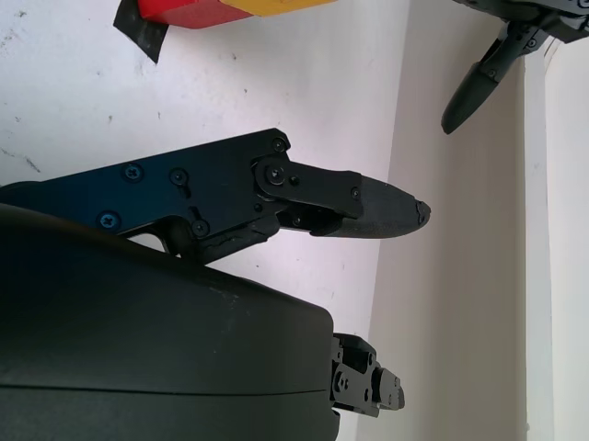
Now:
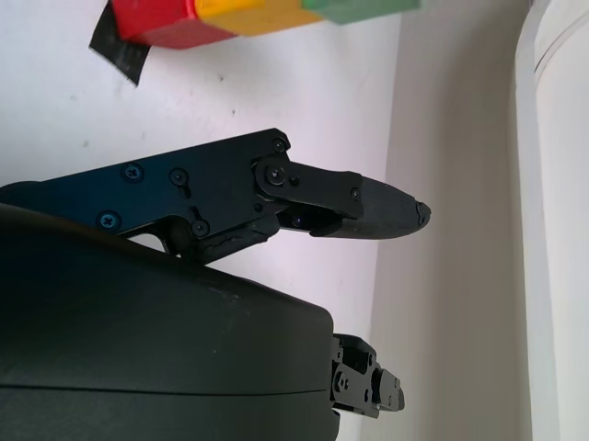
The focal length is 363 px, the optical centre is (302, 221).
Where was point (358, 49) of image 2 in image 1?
[368, 30]
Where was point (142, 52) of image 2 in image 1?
[161, 31]
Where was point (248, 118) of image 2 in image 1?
[259, 97]
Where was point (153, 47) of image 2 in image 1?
[171, 26]
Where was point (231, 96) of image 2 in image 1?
[243, 75]
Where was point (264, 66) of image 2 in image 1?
[276, 47]
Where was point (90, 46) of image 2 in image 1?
[114, 24]
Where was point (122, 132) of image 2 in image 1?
[142, 108]
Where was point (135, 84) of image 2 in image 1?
[155, 62]
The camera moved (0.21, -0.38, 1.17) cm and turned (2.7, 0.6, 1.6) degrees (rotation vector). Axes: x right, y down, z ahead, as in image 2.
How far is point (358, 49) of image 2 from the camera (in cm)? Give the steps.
In image 1: (368, 30)
Lens distortion: small
With the camera's turn undone = (368, 30) rotated by (-2.7, -0.6, -1.6) degrees = (358, 50)
Disparity in y = 50 - 49 = 1 px, too small to triangulate
Estimated depth ≈ 54.2 cm
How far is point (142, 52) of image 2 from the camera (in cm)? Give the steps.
In image 1: (161, 31)
Lens distortion: small
With the camera's turn undone = (161, 31) rotated by (-2.7, -0.6, -1.6) degrees = (155, 55)
Disparity in x = 155 - 142 = 13 px
Pixels from centre = 155 - 302 = -147 px
Depth = (focal length * move right - pixels from centre * move ahead) / disparity = (363 * 0.21 - (-147) * 1.17) / 13 = (76.23 - (-171.99)) / 13 = 248.22 / 13 = 19.1 cm
